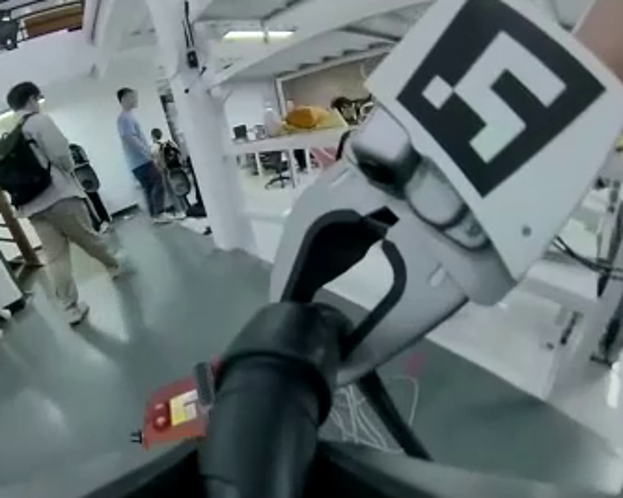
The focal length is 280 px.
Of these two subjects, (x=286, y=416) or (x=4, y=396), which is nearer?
(x=286, y=416)

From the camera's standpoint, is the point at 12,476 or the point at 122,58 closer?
the point at 12,476

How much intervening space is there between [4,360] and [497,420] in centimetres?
260.5

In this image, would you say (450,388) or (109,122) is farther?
(109,122)

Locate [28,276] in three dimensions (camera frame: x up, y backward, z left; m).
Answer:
(-0.197, -2.408, 3.435)

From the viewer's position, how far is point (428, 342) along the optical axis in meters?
1.078

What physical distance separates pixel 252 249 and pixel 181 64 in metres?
1.345

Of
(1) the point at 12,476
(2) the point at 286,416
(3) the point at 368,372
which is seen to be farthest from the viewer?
(1) the point at 12,476

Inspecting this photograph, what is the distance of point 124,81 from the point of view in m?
4.061

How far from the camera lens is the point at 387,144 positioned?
11.6 cm

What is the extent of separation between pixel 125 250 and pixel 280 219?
2.034 m

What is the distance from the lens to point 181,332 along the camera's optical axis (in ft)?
4.117

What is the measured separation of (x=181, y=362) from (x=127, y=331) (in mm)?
524

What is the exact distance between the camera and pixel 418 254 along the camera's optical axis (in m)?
0.136

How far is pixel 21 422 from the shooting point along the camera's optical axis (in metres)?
0.695

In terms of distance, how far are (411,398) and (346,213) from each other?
0.912m

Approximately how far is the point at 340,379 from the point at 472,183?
11.9 cm

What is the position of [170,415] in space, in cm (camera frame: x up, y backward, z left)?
(-28.8, -39.4, 23.8)

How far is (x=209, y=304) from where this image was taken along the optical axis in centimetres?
146.5

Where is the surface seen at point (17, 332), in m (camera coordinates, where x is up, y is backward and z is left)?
(-0.549, -1.346, 2.184)

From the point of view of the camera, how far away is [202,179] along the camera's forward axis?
6.330 ft

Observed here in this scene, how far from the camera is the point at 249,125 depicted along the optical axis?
21.872 ft

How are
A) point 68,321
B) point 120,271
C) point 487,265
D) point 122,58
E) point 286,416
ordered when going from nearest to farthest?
1. point 286,416
2. point 487,265
3. point 68,321
4. point 120,271
5. point 122,58
